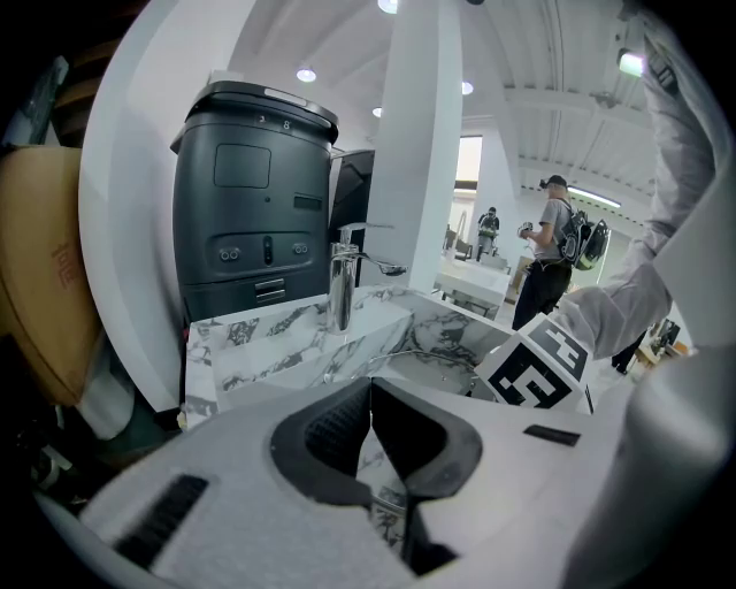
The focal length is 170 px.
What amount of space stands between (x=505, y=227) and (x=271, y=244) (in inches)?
205.84

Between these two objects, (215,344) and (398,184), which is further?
(398,184)

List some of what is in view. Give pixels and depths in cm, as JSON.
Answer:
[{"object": "black appliance", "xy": [259, 208], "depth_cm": 42.5}]

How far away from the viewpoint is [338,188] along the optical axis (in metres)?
0.85

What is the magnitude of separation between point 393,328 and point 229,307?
1.604 ft

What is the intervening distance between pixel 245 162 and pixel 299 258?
0.34m

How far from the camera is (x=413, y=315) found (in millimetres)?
411

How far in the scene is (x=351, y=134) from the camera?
453.3 cm

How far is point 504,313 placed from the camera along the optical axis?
2.55m

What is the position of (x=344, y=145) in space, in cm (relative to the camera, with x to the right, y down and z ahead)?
(-82.8, -508.7, 480.5)

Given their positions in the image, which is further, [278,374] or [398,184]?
[398,184]

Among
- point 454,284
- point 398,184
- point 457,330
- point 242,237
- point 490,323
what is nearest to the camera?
point 490,323

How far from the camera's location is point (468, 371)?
1.126 feet

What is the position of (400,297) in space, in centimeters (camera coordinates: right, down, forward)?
(8.2, 0.7, 43.8)

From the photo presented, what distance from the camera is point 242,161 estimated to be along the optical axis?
1.110 ft

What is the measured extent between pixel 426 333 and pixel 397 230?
336mm

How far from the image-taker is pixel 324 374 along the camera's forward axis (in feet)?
0.84

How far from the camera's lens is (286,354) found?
0.22 meters
